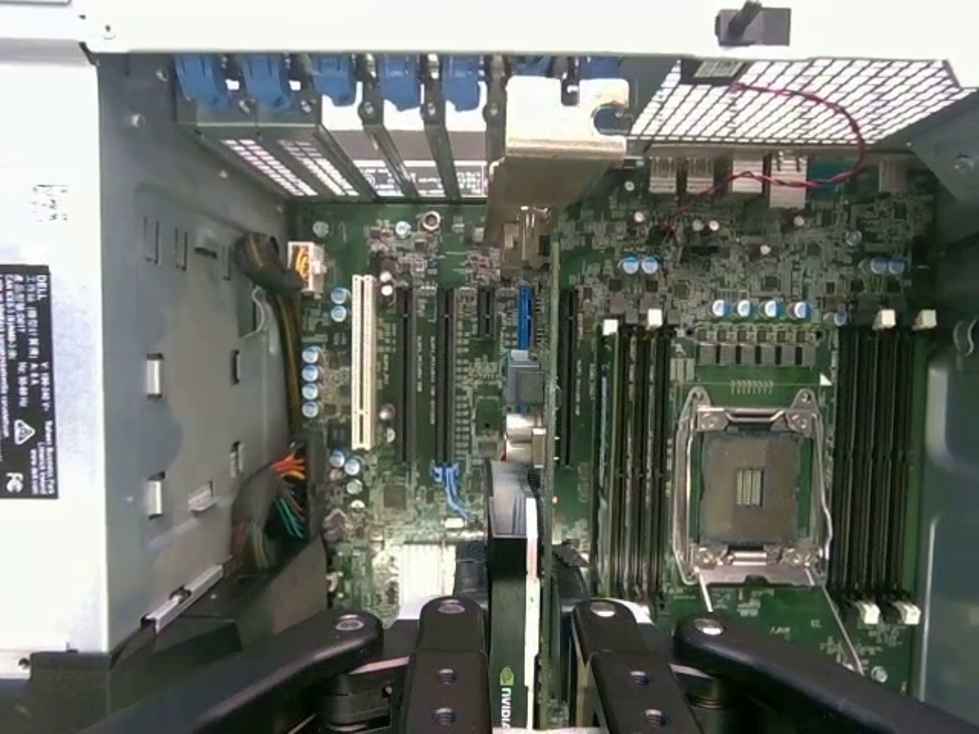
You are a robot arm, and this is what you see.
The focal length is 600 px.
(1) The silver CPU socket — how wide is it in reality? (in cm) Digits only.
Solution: 7.9
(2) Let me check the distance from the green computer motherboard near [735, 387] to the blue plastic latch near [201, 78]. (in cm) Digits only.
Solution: 26.6
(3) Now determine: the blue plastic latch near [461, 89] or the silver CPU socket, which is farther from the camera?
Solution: silver CPU socket
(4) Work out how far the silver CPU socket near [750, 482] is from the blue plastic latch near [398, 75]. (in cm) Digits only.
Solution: 25.2
